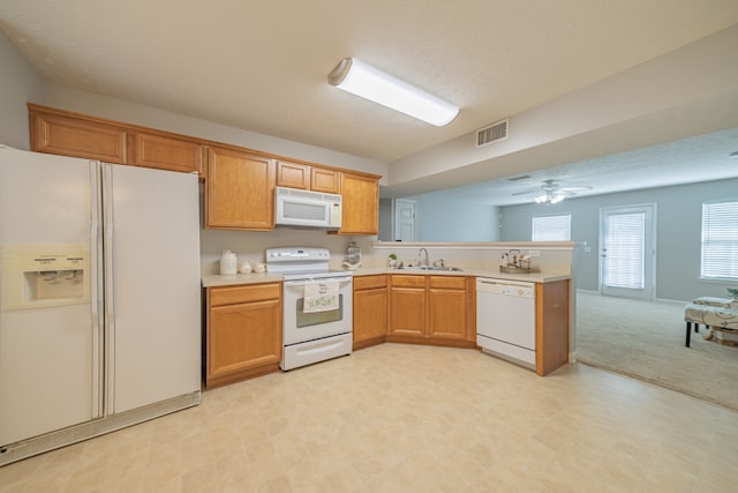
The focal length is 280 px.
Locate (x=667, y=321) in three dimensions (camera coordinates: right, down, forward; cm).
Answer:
(479, 121, 456)

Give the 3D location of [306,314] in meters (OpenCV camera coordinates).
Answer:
(-0.63, 0.68, 2.85)

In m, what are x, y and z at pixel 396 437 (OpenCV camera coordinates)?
(0.17, 1.21, 1.81)

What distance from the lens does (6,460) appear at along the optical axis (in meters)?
1.58

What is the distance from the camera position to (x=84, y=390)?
1.78 meters

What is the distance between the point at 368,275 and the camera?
3367 mm

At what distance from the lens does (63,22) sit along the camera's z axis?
1618 millimetres

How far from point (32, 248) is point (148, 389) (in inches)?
43.9

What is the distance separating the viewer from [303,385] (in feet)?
8.16

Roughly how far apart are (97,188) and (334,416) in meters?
2.18

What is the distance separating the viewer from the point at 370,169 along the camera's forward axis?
4.22m

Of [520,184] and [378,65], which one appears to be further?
[520,184]

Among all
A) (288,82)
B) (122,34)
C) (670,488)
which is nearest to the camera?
(670,488)

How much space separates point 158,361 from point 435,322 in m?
2.67

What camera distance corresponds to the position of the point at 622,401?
223 cm

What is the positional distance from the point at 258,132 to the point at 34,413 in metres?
2.82

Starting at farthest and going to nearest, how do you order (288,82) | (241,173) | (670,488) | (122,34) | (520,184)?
1. (520,184)
2. (241,173)
3. (288,82)
4. (122,34)
5. (670,488)

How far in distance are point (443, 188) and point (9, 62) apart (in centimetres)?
446

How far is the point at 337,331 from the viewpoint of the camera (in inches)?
120

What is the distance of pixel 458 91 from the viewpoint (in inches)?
92.4

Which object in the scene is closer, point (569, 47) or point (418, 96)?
point (569, 47)

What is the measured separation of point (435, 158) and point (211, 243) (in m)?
2.83

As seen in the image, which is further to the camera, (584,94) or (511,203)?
(511,203)
